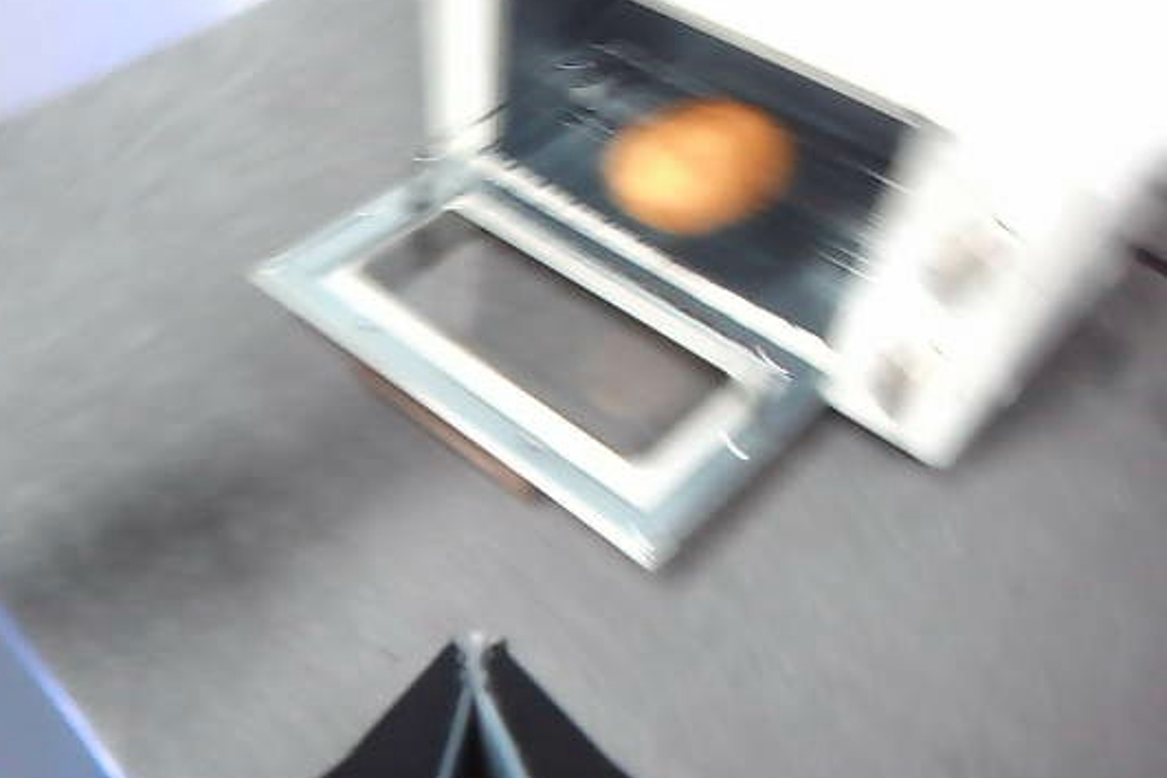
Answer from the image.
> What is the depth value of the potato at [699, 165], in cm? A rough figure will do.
Maybe 50 centimetres.
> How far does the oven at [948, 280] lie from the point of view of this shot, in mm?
That's 426 millimetres.
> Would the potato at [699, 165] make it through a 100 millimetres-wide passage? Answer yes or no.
Yes.
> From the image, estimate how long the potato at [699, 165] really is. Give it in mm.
About 95 millimetres, I think.
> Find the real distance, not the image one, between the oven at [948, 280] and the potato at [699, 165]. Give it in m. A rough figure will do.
I get 0.14 metres.
